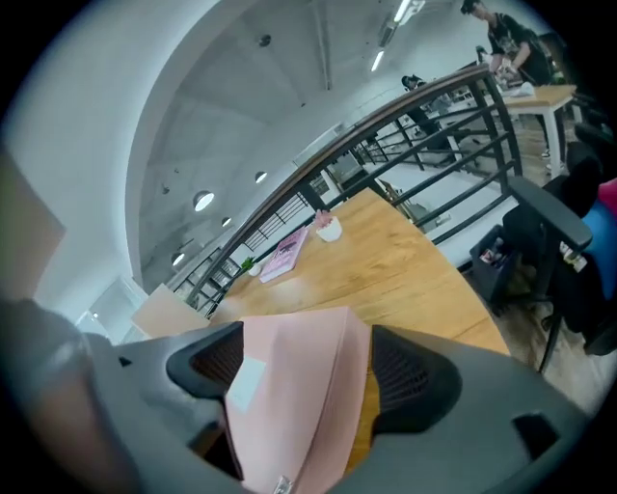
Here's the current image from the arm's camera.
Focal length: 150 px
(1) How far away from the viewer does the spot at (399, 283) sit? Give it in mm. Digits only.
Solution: 169
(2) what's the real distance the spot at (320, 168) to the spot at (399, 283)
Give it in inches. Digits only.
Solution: 24.2
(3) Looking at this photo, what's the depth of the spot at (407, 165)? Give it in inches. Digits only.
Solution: 86.4
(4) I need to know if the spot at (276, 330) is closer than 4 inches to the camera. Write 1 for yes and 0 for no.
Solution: 0
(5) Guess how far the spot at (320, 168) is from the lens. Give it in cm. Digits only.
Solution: 60.7
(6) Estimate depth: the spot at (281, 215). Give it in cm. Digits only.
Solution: 715.6
